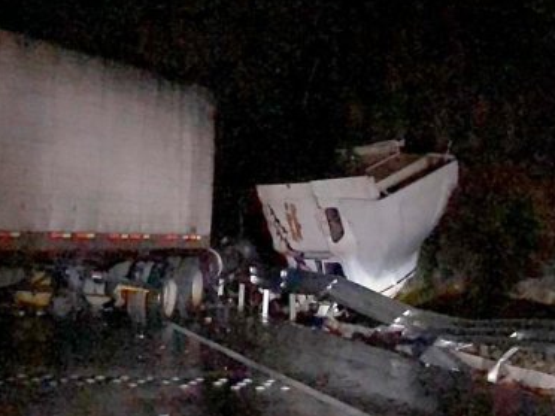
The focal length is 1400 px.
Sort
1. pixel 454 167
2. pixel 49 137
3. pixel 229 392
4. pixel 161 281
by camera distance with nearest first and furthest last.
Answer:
pixel 229 392, pixel 49 137, pixel 161 281, pixel 454 167

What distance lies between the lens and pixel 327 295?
25.5m

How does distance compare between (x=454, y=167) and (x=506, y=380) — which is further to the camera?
(x=454, y=167)

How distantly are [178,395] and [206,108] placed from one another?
1383 cm

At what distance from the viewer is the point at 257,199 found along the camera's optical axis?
3459 centimetres

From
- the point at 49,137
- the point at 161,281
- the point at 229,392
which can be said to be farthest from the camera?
the point at 161,281

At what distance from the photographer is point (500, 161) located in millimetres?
32640

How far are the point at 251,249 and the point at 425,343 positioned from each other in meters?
12.5

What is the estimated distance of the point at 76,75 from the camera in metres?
22.4

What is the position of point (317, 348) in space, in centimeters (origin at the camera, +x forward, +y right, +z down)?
(2069, 59, 208)

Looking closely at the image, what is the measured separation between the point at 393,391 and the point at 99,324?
935 centimetres

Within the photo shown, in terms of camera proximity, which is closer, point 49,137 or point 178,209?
point 49,137

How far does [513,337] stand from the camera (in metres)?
17.9

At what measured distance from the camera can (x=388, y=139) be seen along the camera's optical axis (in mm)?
36039

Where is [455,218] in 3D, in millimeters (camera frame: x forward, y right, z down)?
(33382, 4214, 253)

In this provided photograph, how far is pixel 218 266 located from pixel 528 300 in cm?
736

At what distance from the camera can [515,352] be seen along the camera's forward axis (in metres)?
18.2

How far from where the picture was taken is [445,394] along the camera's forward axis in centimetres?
1536

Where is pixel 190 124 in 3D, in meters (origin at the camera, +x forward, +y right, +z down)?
(27.11, -1.69, -1.62)

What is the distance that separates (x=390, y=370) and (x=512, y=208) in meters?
15.4

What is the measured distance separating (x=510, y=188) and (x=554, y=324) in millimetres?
15971

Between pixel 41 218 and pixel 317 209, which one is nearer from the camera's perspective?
pixel 41 218

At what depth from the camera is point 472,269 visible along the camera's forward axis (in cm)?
3323
